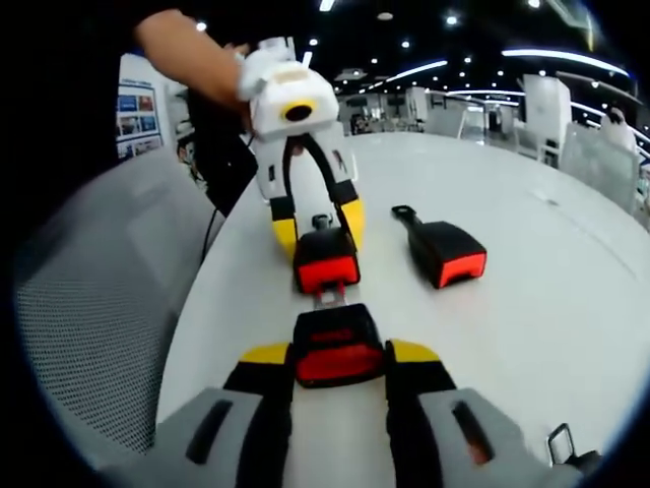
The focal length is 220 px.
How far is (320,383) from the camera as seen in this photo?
0.331 feet

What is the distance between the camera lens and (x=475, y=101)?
3.802 m

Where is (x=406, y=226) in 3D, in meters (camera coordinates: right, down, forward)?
(0.087, -0.028, 0.239)

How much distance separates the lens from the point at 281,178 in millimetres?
191

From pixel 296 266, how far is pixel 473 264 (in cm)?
13.9

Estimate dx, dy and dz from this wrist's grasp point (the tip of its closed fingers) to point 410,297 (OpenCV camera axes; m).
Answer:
(0.057, -0.025, 0.030)

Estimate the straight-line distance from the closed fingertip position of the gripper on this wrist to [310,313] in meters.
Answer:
0.029

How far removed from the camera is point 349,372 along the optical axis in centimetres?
9.9

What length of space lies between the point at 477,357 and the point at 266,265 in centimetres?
20.7

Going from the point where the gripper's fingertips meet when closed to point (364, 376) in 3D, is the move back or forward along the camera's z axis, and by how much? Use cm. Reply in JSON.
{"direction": "back", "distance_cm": 2.5}

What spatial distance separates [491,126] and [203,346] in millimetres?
6597

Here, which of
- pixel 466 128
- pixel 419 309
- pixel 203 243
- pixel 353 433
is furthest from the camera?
pixel 466 128

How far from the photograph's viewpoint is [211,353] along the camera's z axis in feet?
0.434

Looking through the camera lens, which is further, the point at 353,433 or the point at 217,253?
the point at 217,253

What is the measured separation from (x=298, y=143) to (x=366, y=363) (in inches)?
7.88

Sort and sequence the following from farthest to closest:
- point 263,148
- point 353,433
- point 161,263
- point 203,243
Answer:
point 203,243 > point 161,263 > point 263,148 > point 353,433

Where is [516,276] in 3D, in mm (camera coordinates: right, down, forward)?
(172, 24, 144)

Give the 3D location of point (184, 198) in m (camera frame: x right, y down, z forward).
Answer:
(-0.248, -0.086, 0.292)

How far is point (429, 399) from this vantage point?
0.176 ft

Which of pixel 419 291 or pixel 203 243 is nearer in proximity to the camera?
pixel 419 291

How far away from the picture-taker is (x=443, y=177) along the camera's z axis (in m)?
0.399

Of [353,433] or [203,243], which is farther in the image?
[203,243]

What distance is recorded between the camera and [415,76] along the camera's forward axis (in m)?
4.315

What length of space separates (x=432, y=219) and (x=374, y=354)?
0.208 meters

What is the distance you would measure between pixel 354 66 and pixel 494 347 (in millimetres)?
6539

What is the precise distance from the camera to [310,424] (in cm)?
8.8

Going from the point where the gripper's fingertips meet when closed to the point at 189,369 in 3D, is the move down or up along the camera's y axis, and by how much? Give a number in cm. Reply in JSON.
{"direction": "down", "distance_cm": 3.0}
